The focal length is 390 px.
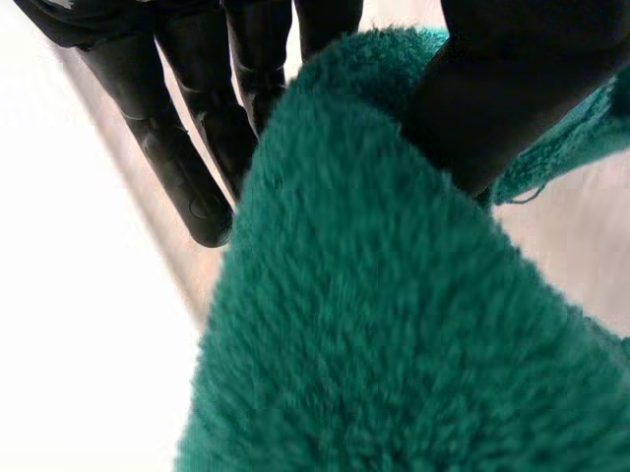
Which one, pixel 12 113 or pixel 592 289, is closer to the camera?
pixel 592 289

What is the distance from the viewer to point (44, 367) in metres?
0.72

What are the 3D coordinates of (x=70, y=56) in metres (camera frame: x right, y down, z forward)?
(-0.485, -0.362, 0.756)

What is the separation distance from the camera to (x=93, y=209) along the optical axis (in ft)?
2.38

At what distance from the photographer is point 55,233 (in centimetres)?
72.6

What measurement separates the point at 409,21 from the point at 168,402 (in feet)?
2.60

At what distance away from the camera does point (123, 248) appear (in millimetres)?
706

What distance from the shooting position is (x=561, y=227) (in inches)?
22.23

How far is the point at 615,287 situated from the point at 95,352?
0.86m

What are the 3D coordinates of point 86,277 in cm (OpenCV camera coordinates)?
(-42.9, 7.2, 71.6)

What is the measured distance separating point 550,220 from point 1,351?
0.97 m

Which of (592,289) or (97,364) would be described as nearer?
(592,289)

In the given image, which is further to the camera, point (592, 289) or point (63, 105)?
point (63, 105)

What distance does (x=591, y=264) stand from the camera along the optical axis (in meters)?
0.55

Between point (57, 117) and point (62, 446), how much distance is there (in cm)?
63.6

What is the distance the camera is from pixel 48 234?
2.378 ft

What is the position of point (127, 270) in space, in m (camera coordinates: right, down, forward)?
(-0.342, 0.057, 0.698)

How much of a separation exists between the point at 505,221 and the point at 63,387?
838mm

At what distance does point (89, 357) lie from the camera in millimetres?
717

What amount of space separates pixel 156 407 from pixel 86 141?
52.0 centimetres

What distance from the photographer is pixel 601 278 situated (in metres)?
0.54
